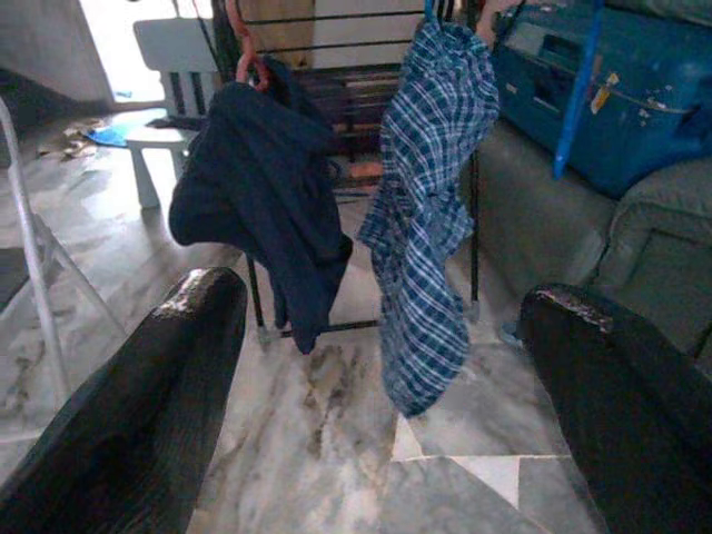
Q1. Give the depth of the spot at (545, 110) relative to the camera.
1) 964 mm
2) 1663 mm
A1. 1

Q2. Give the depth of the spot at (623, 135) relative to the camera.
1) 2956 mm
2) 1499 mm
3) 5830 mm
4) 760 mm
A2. 4

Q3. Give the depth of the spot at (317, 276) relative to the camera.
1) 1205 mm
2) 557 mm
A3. 2

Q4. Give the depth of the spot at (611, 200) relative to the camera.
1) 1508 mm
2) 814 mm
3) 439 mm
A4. 2

